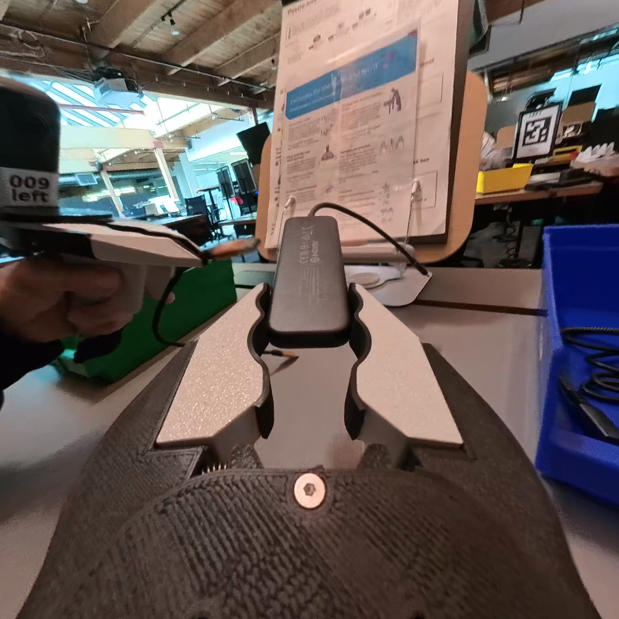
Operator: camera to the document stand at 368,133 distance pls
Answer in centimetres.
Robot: 37.4 centimetres
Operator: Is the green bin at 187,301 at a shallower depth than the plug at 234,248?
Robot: Nope
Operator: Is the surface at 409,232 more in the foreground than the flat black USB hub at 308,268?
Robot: Nope
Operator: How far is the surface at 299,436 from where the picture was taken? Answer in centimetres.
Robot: 23.1 centimetres
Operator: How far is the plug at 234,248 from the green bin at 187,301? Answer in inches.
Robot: 12.4 inches
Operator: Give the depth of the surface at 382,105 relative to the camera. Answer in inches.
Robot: 14.3 inches
